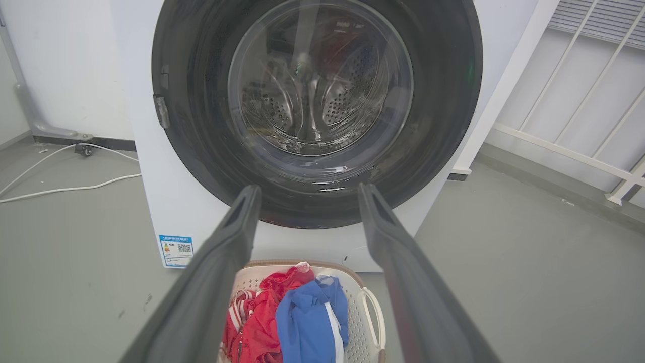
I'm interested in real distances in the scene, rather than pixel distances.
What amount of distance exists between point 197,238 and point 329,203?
311 mm

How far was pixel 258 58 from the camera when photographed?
38.7 cm

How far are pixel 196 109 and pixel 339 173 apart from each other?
0.278m

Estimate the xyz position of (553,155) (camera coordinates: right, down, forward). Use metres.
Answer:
(1.519, -0.116, 1.569)

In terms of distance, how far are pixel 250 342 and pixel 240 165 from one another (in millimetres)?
302

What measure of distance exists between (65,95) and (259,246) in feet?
3.195

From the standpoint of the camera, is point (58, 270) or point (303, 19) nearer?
point (303, 19)

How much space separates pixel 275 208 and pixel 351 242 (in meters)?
0.233

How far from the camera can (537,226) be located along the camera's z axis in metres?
1.098

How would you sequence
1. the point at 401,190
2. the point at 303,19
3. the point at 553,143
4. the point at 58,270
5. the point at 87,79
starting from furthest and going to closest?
the point at 553,143, the point at 87,79, the point at 58,270, the point at 401,190, the point at 303,19

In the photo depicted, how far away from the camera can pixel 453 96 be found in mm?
386

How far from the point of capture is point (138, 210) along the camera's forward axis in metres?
0.774

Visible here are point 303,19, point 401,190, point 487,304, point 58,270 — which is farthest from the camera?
point 487,304

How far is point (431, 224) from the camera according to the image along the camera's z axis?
0.977 metres

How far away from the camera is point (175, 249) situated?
0.563 m

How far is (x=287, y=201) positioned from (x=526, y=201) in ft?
4.568

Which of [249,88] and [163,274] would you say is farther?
[163,274]

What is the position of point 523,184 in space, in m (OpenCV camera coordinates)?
(1.192, 0.068, 1.430)

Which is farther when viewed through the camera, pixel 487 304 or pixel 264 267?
pixel 487 304

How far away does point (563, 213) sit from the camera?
4.048ft

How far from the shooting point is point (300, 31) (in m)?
0.371

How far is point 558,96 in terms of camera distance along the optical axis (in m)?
1.453

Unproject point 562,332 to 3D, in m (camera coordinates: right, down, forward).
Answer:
(0.693, 0.459, 0.664)
